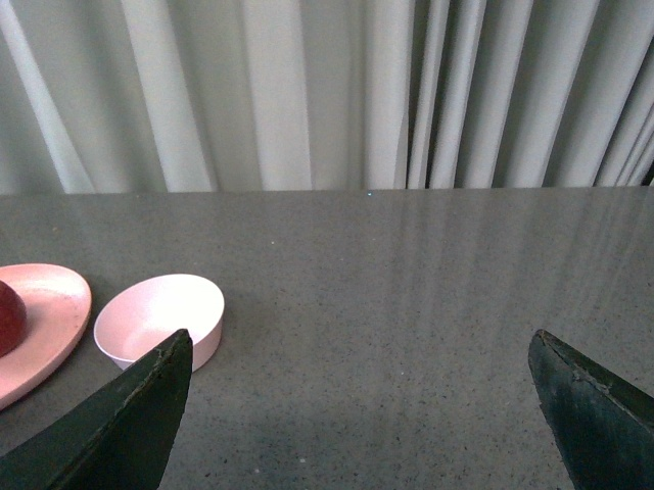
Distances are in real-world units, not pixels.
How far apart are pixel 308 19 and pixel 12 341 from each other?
52.9 cm

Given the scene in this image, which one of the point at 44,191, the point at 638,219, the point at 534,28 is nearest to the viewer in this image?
the point at 534,28

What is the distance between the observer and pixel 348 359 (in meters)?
0.398

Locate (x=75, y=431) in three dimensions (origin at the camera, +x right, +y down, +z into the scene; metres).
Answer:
(-0.041, 0.030, 0.066)

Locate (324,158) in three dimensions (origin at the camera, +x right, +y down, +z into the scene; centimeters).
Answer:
(-0.5, -15.5, 69.0)

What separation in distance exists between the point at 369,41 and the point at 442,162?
0.227m

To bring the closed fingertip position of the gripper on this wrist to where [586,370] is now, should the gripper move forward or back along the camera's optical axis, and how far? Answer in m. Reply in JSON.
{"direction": "back", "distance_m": 0.018}

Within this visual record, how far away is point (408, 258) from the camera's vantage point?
1.800ft

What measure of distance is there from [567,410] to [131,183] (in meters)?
0.786

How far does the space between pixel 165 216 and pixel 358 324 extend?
1.270 feet

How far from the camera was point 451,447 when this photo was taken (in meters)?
0.321

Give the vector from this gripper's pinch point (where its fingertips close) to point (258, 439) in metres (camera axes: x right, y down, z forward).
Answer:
(-0.064, 0.131, 0.227)

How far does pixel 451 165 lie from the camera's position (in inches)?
27.07

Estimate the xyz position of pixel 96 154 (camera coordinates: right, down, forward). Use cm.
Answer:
(-39.1, -16.2, 68.3)

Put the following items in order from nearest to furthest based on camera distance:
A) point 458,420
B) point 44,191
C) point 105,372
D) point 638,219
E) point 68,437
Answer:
1. point 68,437
2. point 458,420
3. point 105,372
4. point 638,219
5. point 44,191

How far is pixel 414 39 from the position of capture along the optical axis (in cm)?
58.8

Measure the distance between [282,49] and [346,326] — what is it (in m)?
0.409

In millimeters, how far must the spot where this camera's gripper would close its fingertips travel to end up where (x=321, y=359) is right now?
309

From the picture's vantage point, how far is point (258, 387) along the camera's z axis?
37.0 centimetres

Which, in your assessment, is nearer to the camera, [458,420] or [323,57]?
[458,420]

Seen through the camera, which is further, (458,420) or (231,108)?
(231,108)

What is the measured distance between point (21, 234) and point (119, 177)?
18.1cm

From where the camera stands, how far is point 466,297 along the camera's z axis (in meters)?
0.479

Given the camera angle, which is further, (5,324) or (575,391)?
(5,324)

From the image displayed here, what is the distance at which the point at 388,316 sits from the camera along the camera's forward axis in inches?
17.76

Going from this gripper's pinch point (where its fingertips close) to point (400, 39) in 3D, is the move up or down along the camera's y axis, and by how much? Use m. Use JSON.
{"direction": "up", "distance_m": 0.321}

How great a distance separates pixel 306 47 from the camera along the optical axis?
0.584 meters
